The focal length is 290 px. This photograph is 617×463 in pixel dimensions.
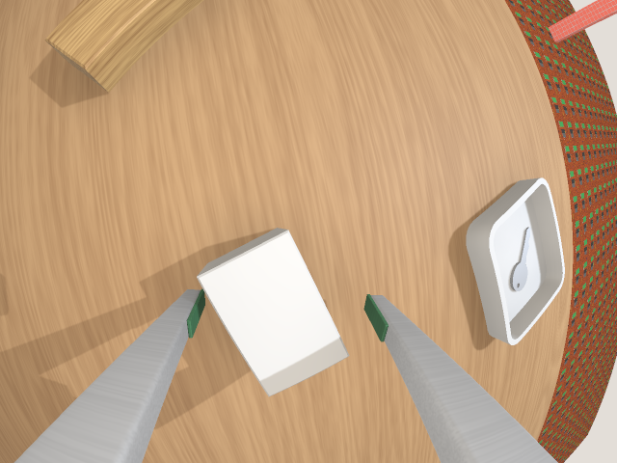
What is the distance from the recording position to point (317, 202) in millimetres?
154

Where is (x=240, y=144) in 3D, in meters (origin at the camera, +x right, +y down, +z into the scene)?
(-0.035, -0.046, 0.143)

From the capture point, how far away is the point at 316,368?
11.7cm

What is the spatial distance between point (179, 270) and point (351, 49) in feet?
0.55

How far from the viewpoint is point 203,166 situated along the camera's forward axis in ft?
0.46

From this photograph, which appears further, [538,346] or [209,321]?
[538,346]

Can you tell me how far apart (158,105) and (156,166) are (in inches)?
1.40

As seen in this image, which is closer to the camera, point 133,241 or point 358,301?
point 133,241

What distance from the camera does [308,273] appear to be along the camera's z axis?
11.4 centimetres

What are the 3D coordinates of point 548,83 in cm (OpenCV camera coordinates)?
(180.2, -104.8, 139.5)

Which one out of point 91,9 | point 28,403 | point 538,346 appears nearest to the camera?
point 91,9

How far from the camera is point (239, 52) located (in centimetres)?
14.1

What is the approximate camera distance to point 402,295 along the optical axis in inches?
6.63

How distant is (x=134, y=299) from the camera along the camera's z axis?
0.435ft

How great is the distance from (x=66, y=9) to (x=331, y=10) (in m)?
0.20

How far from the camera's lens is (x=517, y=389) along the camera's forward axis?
21.0cm

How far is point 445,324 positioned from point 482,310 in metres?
0.04
